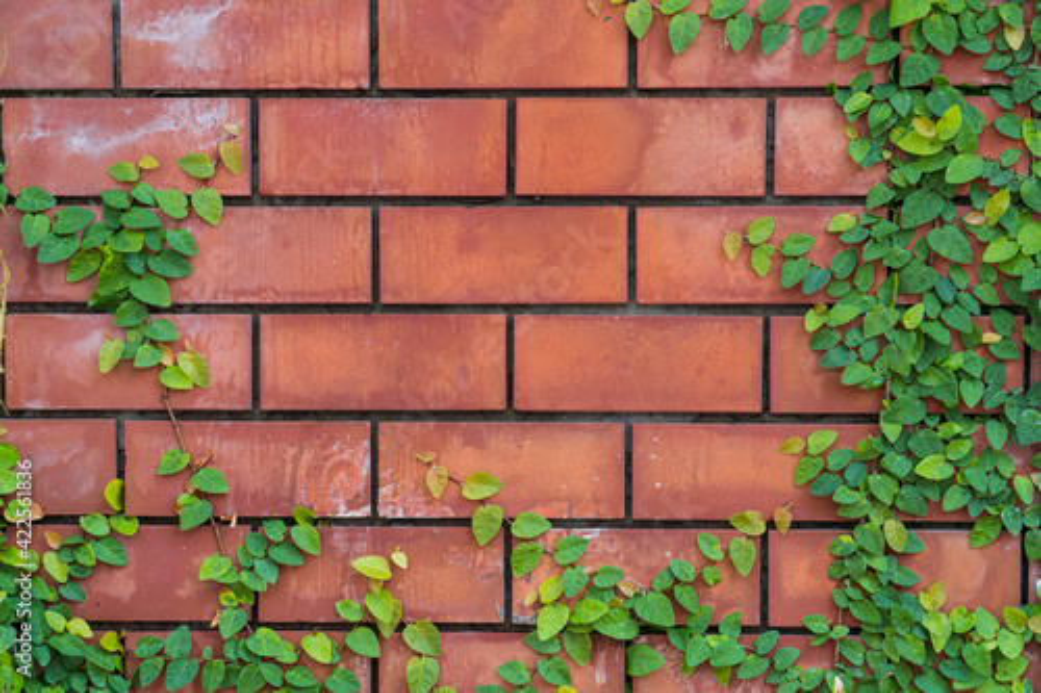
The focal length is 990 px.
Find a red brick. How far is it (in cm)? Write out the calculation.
Position in the image: (642, 146)
Opposite edges: (517, 146), (765, 146)
Size in pixels = 765 - 517 = 248 px
True size ≈ 20.5 cm
Distance from the camera = focal length * true size / size in pixels = 990 * 20.5 / 248 = 81.8 cm
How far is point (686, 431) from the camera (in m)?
0.833
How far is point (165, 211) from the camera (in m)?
0.818
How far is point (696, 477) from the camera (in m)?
0.835
